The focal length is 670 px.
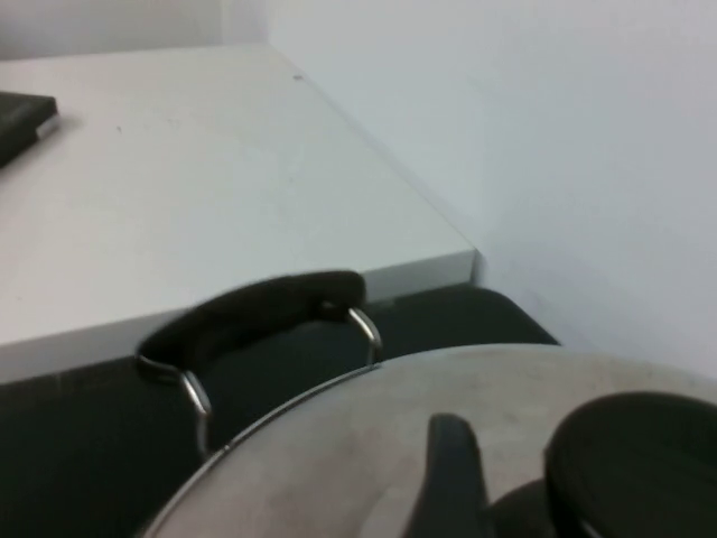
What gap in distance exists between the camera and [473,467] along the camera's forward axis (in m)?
0.097

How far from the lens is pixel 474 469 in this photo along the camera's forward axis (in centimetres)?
9.3

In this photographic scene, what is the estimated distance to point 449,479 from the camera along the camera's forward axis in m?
0.093
